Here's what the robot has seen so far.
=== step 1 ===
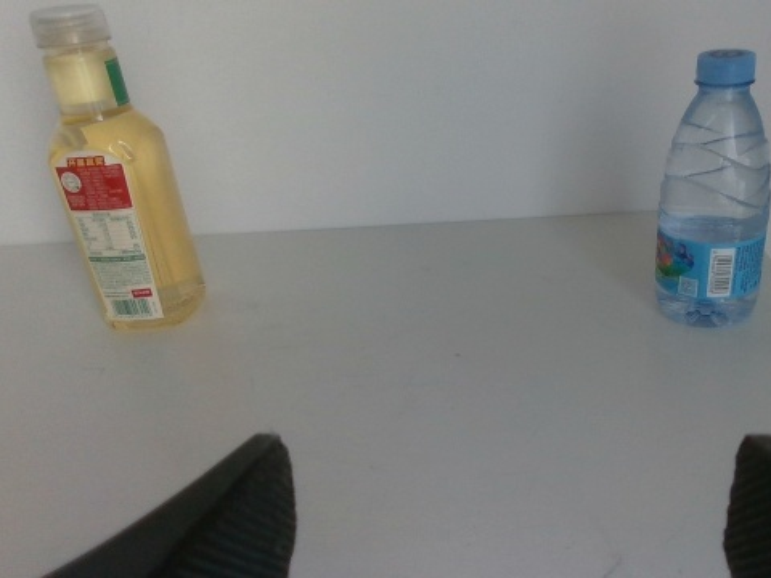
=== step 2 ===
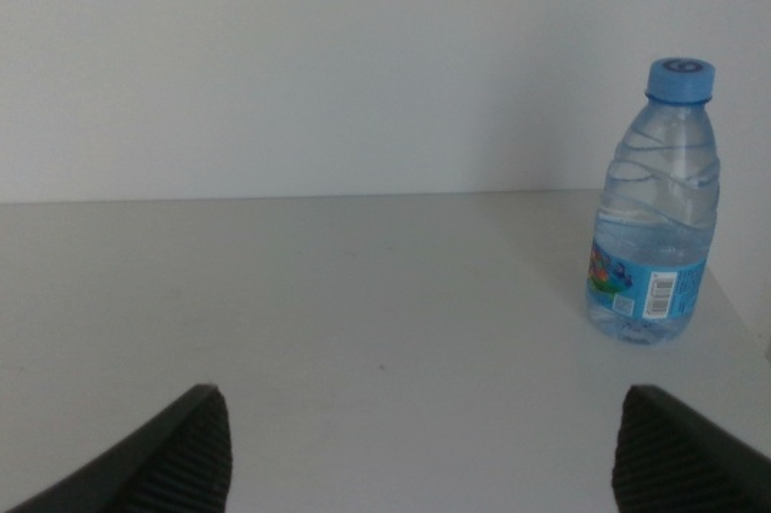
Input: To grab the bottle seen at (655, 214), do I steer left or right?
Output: Right.
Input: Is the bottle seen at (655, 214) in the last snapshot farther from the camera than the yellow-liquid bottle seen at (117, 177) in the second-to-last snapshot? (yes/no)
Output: No.
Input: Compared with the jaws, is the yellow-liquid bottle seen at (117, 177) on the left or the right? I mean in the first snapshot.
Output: Left.
